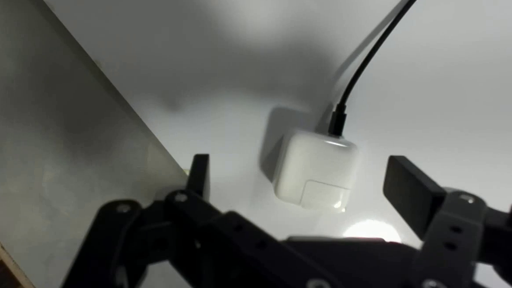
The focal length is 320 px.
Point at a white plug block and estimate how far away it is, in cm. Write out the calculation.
Location: (316, 166)
Opposite edges: (277, 164), (354, 178)
Size in pixels = √((354 - 277)² + (178 - 164)²) = 78 px
Actual size ≈ 4.7 cm
Distance from the camera = focal length · actual size / size in pixels = 320 · 4.7 / 78 = 19.3 cm
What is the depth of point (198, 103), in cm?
22.4
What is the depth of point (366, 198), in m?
0.225
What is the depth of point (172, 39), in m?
0.220
